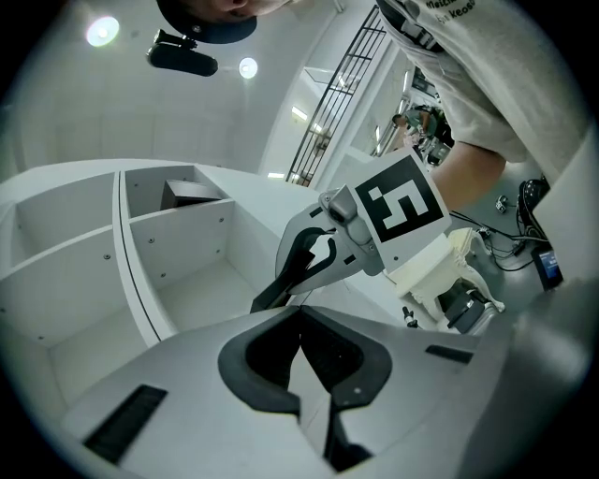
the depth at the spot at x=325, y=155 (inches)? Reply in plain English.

From the lens, the spot at x=325, y=155 is about 141.9 inches away.

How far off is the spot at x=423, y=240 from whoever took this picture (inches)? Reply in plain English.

Measured from the camera, the spot at x=423, y=240 is 3.6 inches away.

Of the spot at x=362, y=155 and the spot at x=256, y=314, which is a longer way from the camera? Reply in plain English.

Between the spot at x=362, y=155 and the spot at x=256, y=314, the one lying at greater depth is the spot at x=362, y=155.

